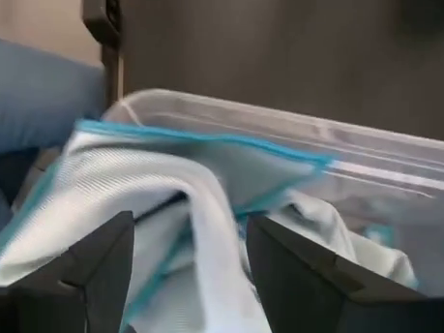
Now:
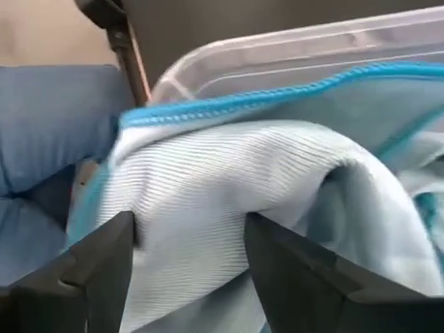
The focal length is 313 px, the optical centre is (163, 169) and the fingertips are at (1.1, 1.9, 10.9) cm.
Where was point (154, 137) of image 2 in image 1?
[95, 143]
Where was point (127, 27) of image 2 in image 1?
[117, 47]
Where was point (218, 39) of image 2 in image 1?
[170, 88]
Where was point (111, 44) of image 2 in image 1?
[101, 56]
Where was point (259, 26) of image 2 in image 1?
[208, 88]
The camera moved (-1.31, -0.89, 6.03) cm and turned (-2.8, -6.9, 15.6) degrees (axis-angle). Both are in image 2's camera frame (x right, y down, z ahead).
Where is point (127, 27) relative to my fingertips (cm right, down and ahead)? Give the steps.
In image 1: (117, 47)
Lens distortion: small
With the camera's turn undone = (117, 47) rotated by (2.8, 6.9, -15.6) degrees = (121, 43)
Shift in y = 43 - 27 = 16 px
Pixels from centre = 43 - 169 = -126 px
Depth = (focal length × move down - pixels from centre × move ahead) / shift = (313 × (-0.89) - (-126) × 6.03) / 16 = (-278.57 - (-759.78)) / 16 = 481.21 / 16 = 30.1 cm
Right of the camera = (x - centre x) × depth / focal length = (127 - 163) × 30.1 / 313 = -3.5 cm
Down from the camera = (y - centre y) × depth / focal length = (27 - 169) × 30.1 / 313 = -13.7 cm
From the fingertips = (right, down, depth) - fingertips = (-3.5, -13.7, 30.1) - (1.1, 1.9, 10.9) = (-4.6, -15.6, 19.2) cm
Between the fingers? no
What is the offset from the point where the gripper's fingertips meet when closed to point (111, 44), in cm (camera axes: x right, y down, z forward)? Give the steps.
In image 1: (101, 56)
Lens distortion: small
With the camera's turn undone = (101, 56) rotated by (2.8, 6.9, -15.6) degrees = (108, 57)
Shift in y = 57 - 44 = 13 px
Pixels from centre = 57 - 169 = -112 px
Depth = (focal length × move down - pixels from centre × move ahead) / shift = (313 × (-0.89) - (-112) × 6.03) / 13 = (-278.57 - (-675.36)) / 13 = 396.79 / 13 = 30.5 cm
Right of the camera = (x - centre x) × depth / focal length = (111 - 163) × 30.5 / 313 = -5.1 cm
Down from the camera = (y - centre y) × depth / focal length = (44 - 169) × 30.5 / 313 = -12.2 cm
From the fingertips = (right, down, depth) - fingertips = (-5.1, -12.2, 30.5) - (1.1, 1.9, 10.9) = (-6.2, -14.1, 19.6) cm
Between the fingers? no
